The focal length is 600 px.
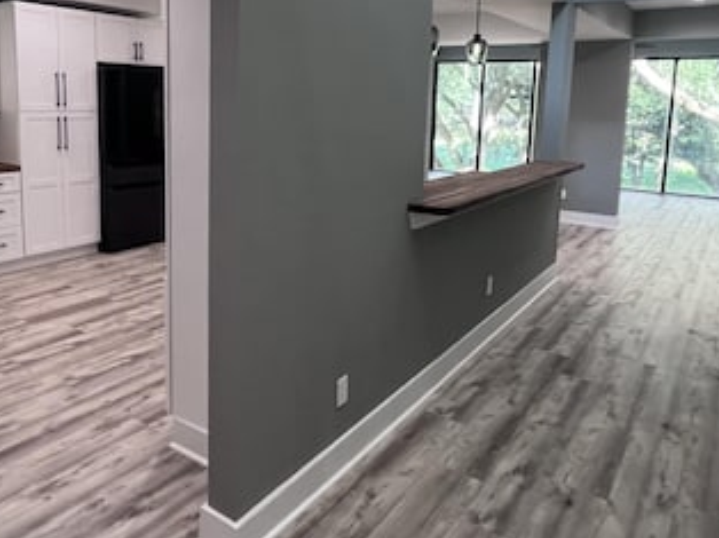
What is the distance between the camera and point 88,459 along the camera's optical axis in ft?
8.31

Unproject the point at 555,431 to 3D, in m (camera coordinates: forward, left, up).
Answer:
(3.03, -0.89, -0.72)

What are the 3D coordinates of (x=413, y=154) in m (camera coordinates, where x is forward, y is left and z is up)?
(2.63, -0.23, 0.52)

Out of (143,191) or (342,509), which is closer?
(342,509)

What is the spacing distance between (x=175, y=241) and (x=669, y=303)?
4.05 metres

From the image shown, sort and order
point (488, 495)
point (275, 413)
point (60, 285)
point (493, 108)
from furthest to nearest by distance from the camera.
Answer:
point (493, 108)
point (60, 285)
point (488, 495)
point (275, 413)

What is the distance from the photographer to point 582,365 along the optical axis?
376 centimetres

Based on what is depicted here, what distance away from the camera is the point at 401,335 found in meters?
2.86

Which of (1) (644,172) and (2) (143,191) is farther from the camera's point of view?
(1) (644,172)

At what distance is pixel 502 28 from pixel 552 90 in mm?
2581

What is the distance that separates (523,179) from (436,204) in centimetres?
121

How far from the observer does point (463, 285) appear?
3.48 meters

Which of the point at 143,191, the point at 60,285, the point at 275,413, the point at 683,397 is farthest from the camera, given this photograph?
the point at 143,191

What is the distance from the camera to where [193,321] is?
245 cm

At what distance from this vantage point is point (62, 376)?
10.3ft

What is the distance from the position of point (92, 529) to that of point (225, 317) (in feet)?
3.13

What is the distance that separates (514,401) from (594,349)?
1001 mm

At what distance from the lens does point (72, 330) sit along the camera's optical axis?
3.72m

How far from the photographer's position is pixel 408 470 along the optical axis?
264 centimetres

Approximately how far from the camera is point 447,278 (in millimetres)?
3255

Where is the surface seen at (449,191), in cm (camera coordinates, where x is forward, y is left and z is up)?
(310, -45, 42)

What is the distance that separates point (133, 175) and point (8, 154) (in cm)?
107

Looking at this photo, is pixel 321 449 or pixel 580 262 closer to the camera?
pixel 321 449
